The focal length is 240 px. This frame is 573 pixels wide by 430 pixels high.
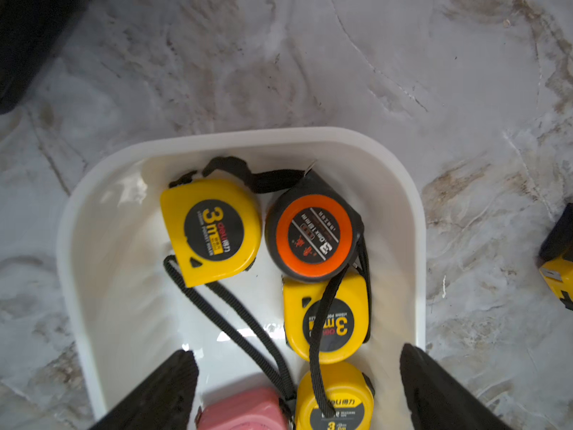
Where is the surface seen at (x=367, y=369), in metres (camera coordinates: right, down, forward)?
(0.062, 0.111, 0.177)

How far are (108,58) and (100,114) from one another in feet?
0.102

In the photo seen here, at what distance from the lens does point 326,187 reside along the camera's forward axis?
13.8 centimetres

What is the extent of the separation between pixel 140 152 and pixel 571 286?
28.7 cm

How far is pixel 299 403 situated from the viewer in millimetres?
172

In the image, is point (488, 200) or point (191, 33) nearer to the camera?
point (191, 33)

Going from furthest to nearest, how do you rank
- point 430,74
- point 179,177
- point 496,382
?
point 496,382, point 430,74, point 179,177

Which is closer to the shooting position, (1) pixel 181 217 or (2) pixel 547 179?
(1) pixel 181 217

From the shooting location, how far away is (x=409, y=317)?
0.123m

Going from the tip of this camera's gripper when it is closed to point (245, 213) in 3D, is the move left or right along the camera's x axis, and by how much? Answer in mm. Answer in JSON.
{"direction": "left", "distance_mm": 29}

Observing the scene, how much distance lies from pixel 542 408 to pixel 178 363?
1.092 ft

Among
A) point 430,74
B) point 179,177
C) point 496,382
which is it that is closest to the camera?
point 179,177

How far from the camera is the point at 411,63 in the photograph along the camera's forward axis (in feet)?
0.538

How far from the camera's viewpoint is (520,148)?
17.5cm

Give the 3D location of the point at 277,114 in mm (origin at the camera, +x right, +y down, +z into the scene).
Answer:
(-6, -62, 164)

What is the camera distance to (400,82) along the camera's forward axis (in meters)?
0.165

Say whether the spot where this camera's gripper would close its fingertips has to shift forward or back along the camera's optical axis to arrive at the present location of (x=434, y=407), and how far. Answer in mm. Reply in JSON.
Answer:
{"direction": "back", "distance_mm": 25}

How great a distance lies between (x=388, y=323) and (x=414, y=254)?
0.189 ft

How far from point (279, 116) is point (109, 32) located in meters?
0.108

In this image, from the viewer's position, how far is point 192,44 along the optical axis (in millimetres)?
156

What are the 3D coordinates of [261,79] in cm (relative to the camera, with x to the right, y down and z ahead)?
(-1.6, -8.2, 16.1)

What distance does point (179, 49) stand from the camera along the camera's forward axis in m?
0.156

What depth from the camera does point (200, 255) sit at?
0.478 feet

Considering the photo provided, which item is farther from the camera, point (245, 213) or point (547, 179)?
point (547, 179)

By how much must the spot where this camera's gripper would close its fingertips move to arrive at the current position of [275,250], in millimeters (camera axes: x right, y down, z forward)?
(-11, -35, 42)

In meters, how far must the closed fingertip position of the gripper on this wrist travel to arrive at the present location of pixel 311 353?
0.062

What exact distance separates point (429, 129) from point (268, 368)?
0.204 m
